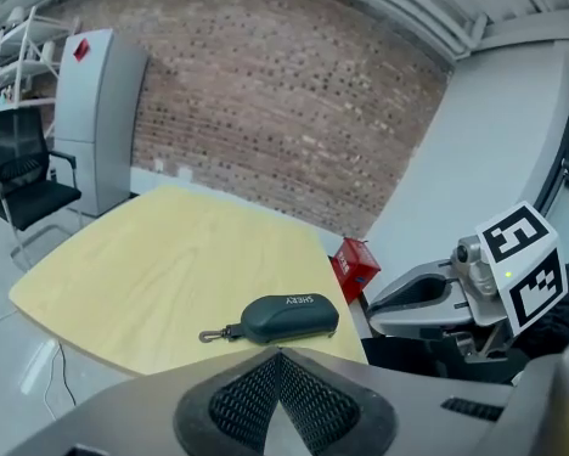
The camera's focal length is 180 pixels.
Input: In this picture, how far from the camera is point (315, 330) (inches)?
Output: 9.3 in
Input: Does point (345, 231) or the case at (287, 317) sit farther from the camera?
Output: Point (345, 231)
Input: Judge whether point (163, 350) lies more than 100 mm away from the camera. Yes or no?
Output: Yes
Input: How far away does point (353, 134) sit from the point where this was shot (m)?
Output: 1.528 m
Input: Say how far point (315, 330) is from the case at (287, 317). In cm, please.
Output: 5.3 cm
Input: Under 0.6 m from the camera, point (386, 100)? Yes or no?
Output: No
